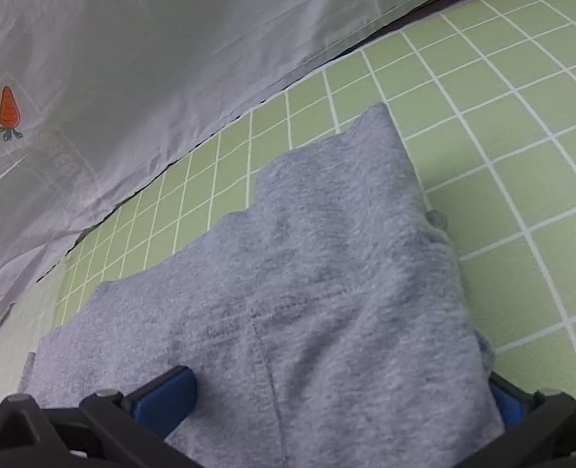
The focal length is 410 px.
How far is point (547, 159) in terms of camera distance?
0.560 feet

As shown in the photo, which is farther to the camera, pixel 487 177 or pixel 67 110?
pixel 67 110

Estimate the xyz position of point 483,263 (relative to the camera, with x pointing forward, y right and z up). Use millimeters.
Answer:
(164, 84, -12)

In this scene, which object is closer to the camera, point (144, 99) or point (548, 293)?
point (548, 293)

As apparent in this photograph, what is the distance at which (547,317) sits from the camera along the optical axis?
0.13 meters

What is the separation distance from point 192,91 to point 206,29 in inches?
2.61

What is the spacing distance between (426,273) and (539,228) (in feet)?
0.25

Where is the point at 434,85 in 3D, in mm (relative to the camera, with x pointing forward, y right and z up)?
(249, 94, 100)

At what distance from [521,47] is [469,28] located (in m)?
0.06

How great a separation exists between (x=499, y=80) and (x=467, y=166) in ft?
0.24

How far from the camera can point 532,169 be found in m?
0.17

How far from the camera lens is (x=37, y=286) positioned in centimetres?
51.1

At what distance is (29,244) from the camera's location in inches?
20.31

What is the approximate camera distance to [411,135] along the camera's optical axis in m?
0.23

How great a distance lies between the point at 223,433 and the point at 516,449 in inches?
3.76

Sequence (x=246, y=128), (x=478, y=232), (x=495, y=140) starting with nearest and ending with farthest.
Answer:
1. (x=478, y=232)
2. (x=495, y=140)
3. (x=246, y=128)

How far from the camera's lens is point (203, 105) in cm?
38.9

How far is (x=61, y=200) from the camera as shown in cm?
47.3

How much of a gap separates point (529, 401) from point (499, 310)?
0.238ft

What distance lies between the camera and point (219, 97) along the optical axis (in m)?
0.38

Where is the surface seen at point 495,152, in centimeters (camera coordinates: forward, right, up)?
(19.2, 10.6, 4.4)

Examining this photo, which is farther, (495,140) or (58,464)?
(495,140)

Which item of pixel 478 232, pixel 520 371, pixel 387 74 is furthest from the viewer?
pixel 387 74
